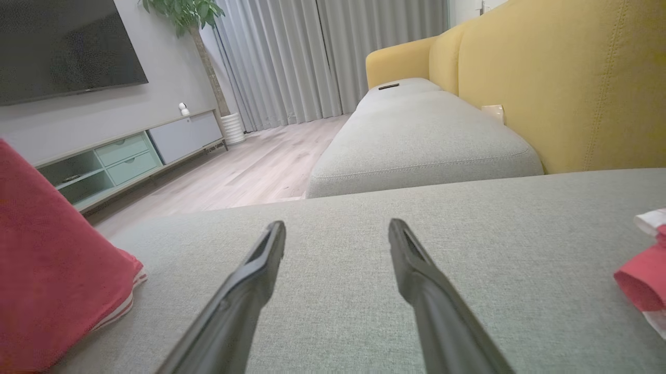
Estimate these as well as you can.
Operator: Find the depth of the point at (239, 108). Answer in feet.
Robot: 13.2 ft
Operator: Pick the nearer of the point at (261, 89) and the point at (446, 219).
Robot: the point at (446, 219)
Operator: How far does the point at (494, 108) sit from the garment located at (46, 259)? Answer in feet.
Robot: 3.5 ft
Operator: Distance of the garment located at (46, 259) from the lens? Answer in feet.
Robot: 0.8 ft
Operator: How far do you reckon the point at (446, 219) is from the point at (252, 156)? Answer in feet.
Robot: 8.3 ft
Operator: I'd like the distance from the camera to the point at (618, 246). Answer in feet.
Robot: 0.7 ft
